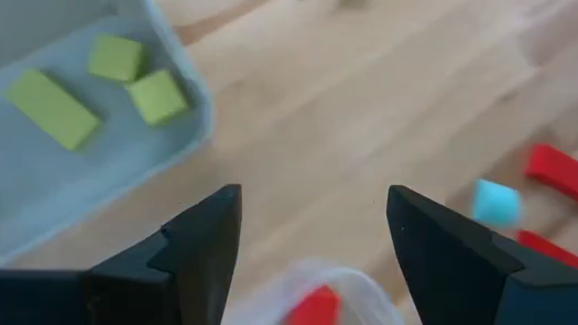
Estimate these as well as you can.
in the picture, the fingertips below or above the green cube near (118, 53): below
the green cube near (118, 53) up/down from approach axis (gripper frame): 2.9cm up
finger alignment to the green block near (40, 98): 18.1cm left; 0.0cm up
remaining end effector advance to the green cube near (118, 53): 15.2cm
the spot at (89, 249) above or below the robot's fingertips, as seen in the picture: below
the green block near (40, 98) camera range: 24.2cm
